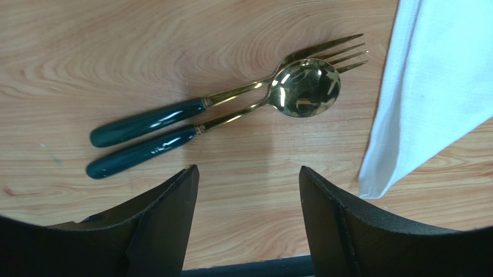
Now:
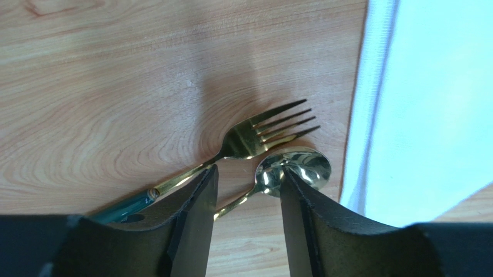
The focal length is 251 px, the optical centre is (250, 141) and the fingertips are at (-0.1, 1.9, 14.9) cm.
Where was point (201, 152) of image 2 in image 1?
[257, 61]
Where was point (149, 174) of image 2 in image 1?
[206, 79]
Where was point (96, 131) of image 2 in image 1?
[163, 29]
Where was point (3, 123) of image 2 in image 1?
[77, 13]
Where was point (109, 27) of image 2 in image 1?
out of view
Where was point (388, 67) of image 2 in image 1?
out of view
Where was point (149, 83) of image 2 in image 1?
out of view
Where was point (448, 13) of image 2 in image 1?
out of view
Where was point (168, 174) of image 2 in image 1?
[223, 80]
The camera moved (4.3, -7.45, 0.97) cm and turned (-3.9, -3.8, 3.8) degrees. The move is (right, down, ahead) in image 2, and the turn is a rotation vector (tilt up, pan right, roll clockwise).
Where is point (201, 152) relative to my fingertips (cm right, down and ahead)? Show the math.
In image 1: (257, 61)
Lens distortion: small
Without the rotation = (257, 61) rotated by (3.9, 3.8, -3.8) degrees = (268, 41)
Disparity in y = 41 - 152 = -111 px
Pixels from centre = 41 - 141 = -100 px
Depth = (focal length × move down - pixels from centre × move ahead) / disparity = (251 × (-7.45) - (-100) × 0.97) / (-111) = (-1869.95 - (-97)) / (-111) = -1772.95 / (-111) = 16.0 cm
Right of the camera = (x - centre x) × depth / focal length = (201 - 250) × 16.0 / 251 = -3.1 cm
Down from the camera = (y - centre y) × depth / focal length = (152 - 141) × 16.0 / 251 = 0.7 cm
Offset = (right, down, depth) - fingertips = (-3.1, 0.7, 16.0) - (-0.1, 1.9, 14.9) = (-3.0, -1.2, 1.1) cm
Would closing now pinch that exact spot? maybe
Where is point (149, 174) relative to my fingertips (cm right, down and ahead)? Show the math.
In image 1: (206, 79)
Lens distortion: small
Without the rotation = (206, 79) rotated by (3.9, 3.8, -3.8) degrees = (218, 64)
Disparity in y = 64 - 174 = -110 px
Pixels from centre = 64 - 141 = -77 px
Depth = (focal length × move down - pixels from centre × move ahead) / disparity = (251 × (-7.45) - (-77) × 0.97) / (-110) = (-1869.95 - (-74.69)) / (-110) = -1795.26 / (-110) = 16.3 cm
Right of the camera = (x - centre x) × depth / focal length = (149 - 250) × 16.3 / 251 = -6.6 cm
Down from the camera = (y - centre y) × depth / focal length = (174 - 141) × 16.3 / 251 = 2.1 cm
Offset = (right, down, depth) - fingertips = (-6.6, 2.1, 16.3) - (-0.1, 1.9, 14.9) = (-6.5, 0.2, 1.4) cm
Would closing now pinch that exact spot? no
